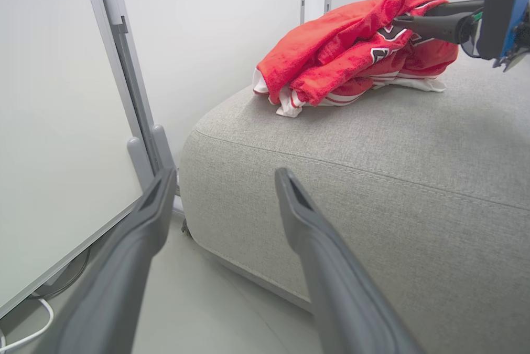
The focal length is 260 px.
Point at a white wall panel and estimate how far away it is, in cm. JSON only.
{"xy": [3, 107], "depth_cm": 40.9}
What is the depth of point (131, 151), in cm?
64.2
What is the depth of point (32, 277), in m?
0.499
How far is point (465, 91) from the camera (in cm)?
33.1
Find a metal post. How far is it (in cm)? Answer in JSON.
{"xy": [128, 91], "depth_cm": 60.8}
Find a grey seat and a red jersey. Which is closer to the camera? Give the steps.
Grey seat: at (422, 159), depth ≈ 25.6 cm
Red jersey: at (333, 54), depth ≈ 31.3 cm
Depths: 25.6 < 31.3
Answer: grey seat
